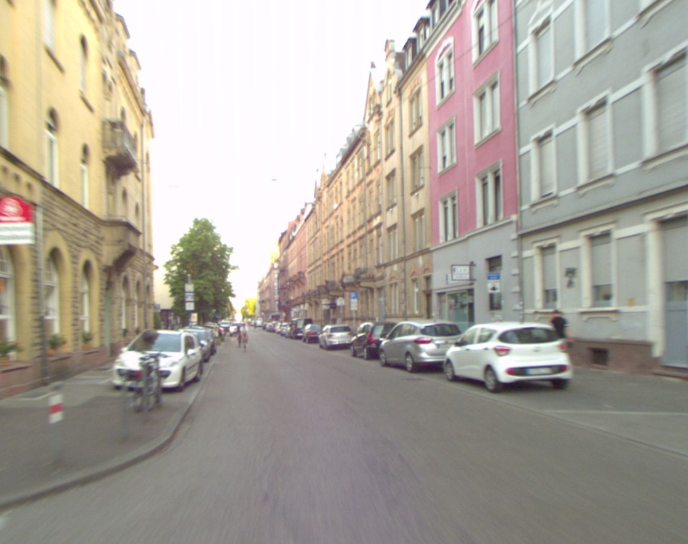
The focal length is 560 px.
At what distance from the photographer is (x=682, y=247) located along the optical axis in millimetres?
13979

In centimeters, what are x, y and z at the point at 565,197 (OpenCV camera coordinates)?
(651, -213, 1811)

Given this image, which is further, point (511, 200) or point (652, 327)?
point (511, 200)

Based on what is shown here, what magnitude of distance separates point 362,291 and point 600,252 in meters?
29.6

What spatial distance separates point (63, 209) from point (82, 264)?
2317mm

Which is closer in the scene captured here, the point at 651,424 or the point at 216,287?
the point at 651,424

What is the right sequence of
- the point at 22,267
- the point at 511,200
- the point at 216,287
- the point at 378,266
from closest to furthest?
the point at 22,267 → the point at 511,200 → the point at 378,266 → the point at 216,287

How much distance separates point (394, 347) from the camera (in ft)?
60.7

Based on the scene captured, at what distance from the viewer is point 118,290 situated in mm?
22288

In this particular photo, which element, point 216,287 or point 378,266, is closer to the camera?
point 378,266

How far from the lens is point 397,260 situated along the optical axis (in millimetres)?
35961

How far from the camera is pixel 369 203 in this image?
43126 mm

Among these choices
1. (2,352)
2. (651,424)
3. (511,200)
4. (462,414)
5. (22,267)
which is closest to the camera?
(651,424)

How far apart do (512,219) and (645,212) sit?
6297 mm

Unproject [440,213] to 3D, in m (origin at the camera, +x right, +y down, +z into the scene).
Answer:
(4.45, -2.75, 28.41)

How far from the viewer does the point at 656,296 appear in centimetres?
1439

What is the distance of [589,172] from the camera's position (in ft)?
56.5

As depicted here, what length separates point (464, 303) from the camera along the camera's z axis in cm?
2553

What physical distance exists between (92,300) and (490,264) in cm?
1515

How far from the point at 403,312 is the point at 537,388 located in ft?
66.6

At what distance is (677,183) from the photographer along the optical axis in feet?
45.6

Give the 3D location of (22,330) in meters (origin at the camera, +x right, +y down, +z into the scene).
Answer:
(-7.68, 1.36, 12.39)

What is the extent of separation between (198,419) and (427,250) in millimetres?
21265
